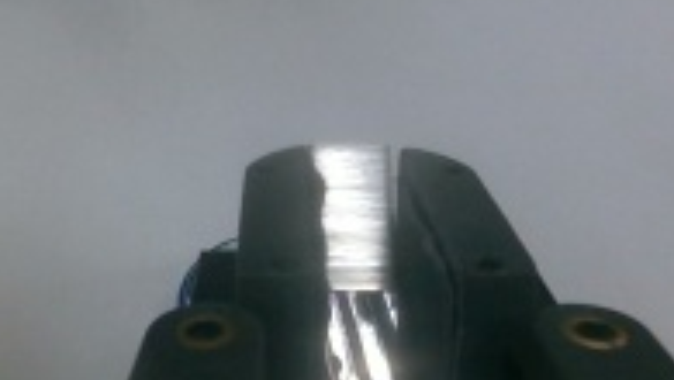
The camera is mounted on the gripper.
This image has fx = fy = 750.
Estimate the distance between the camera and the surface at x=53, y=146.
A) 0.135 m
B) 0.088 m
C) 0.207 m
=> C)
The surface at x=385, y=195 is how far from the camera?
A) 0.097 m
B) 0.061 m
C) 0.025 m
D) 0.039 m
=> A)
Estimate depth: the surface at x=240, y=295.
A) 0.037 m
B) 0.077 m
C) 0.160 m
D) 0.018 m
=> B)
